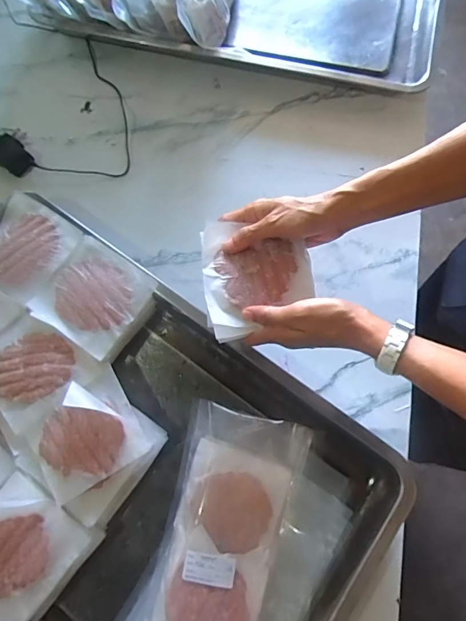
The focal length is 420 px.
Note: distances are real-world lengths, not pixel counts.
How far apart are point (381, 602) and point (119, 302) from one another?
17.20 inches

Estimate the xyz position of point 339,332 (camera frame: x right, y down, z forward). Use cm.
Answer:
(9.2, 1.8, 36.2)

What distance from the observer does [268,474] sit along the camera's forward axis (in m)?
0.478

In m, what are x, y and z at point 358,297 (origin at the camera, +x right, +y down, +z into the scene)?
(0.160, -0.018, 0.531)

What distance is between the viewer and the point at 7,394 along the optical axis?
0.483 meters

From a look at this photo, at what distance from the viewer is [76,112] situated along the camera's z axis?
59.6 cm

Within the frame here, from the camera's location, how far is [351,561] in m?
0.465

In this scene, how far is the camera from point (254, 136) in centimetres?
58.2

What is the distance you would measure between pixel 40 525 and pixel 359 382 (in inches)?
14.91

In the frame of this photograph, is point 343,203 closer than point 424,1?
Yes

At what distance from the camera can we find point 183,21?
489 mm

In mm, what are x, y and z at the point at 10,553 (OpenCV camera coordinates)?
(-222, 241, 452)

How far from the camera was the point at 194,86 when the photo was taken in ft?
1.969

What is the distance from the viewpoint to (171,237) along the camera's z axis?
1.828ft

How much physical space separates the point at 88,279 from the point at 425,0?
0.666 meters

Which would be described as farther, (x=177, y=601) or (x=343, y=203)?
(x=177, y=601)

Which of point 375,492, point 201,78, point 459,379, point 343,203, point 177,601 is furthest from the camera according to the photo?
point 201,78

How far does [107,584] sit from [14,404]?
21.6cm

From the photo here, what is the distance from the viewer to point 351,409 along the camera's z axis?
51.3 centimetres

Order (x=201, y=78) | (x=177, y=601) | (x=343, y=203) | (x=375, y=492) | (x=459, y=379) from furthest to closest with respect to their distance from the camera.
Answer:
(x=201, y=78)
(x=375, y=492)
(x=177, y=601)
(x=343, y=203)
(x=459, y=379)

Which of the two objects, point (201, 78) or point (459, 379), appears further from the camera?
point (201, 78)

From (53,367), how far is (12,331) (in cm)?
6.8

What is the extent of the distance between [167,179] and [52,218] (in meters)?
0.159
